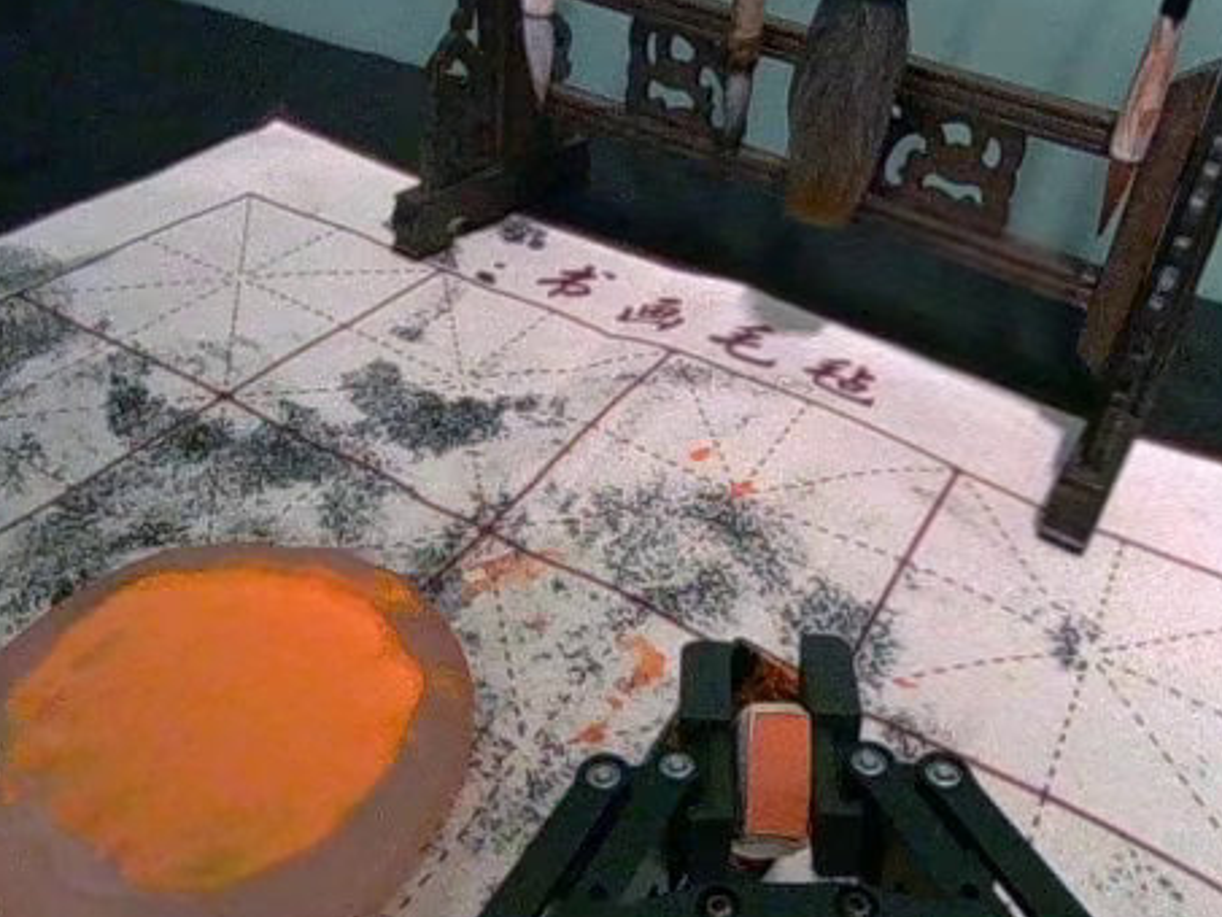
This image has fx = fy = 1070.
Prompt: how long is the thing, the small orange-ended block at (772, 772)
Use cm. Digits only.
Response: 2.1

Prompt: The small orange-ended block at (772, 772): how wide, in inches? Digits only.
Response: 0.4

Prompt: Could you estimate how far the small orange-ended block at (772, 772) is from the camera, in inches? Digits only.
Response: 5.8

